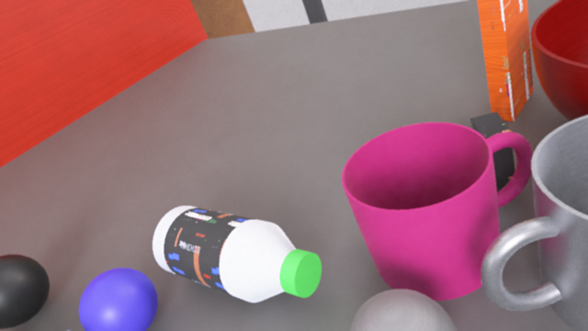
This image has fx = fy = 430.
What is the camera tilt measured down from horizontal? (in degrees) 30°.
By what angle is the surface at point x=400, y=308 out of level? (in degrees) 9°.
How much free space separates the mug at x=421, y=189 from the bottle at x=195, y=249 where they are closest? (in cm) 3.3 centimeters.
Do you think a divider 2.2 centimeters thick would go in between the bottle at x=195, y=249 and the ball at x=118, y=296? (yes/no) No.
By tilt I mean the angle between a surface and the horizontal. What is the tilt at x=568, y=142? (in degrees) 90°.
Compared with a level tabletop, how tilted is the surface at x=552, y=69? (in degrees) 89°.
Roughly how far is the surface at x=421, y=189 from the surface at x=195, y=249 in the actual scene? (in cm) 17.7 centimeters.
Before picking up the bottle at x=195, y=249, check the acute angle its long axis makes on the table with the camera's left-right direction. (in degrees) 35°.
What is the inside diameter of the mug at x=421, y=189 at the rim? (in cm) 8.8 centimeters.
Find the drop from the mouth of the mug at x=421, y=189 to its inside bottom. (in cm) 7.3 centimeters.
